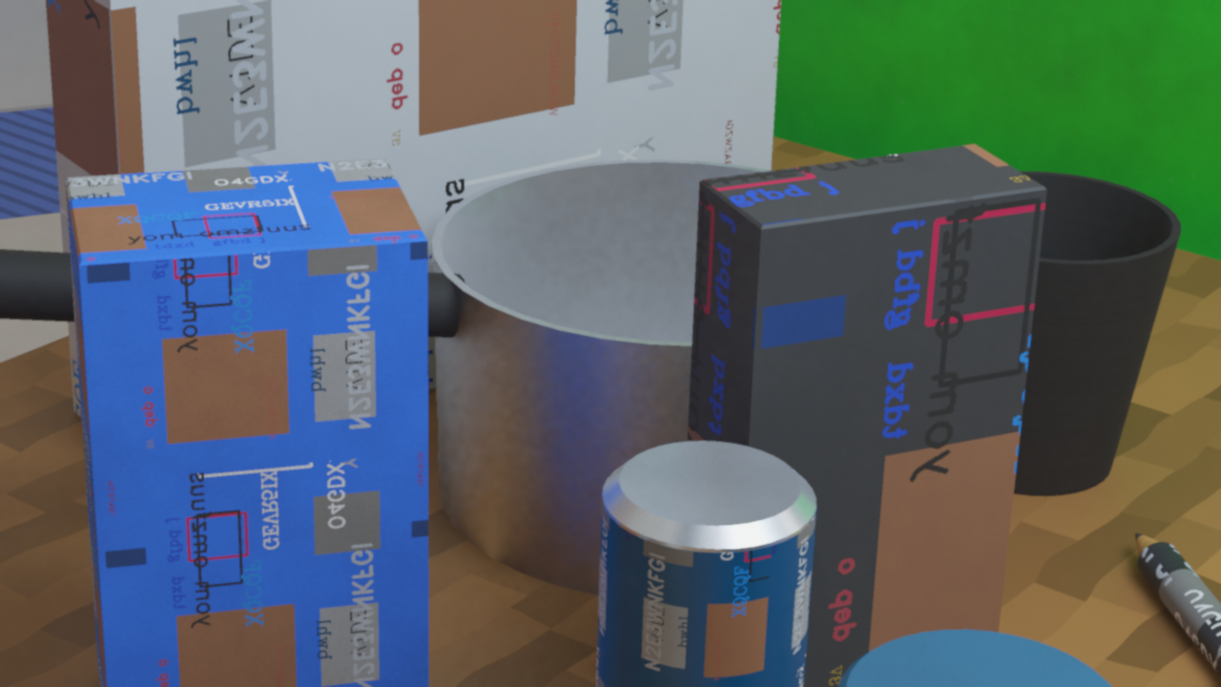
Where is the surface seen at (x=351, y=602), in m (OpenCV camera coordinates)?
(-0.074, 0.074, 0.698)

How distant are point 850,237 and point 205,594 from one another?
0.678 feet

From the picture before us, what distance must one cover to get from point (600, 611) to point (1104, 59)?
637 mm

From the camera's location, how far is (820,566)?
680 millimetres

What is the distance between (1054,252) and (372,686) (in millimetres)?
345

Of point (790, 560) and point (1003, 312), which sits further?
point (1003, 312)

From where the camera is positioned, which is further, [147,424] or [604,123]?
[604,123]

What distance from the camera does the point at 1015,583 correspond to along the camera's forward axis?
830 mm

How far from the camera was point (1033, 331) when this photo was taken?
2.795ft

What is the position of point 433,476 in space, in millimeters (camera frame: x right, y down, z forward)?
(-64, 48, 889)

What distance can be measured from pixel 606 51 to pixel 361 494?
0.312m

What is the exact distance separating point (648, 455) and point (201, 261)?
0.428 feet

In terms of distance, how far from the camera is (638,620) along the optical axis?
23.43 inches

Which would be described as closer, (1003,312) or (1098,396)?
(1003,312)

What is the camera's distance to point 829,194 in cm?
65.0

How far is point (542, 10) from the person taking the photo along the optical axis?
92.1cm

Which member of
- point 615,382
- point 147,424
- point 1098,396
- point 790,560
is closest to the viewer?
point 790,560

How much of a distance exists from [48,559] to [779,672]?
322mm

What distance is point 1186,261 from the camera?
1.098m

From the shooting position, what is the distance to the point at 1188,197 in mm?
1162

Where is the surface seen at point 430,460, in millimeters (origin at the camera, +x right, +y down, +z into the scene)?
(-66, 43, 900)

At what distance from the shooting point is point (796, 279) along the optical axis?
63.8 centimetres

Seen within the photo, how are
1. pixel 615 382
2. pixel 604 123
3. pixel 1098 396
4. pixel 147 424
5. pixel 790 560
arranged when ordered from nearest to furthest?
1. pixel 790 560
2. pixel 147 424
3. pixel 615 382
4. pixel 1098 396
5. pixel 604 123
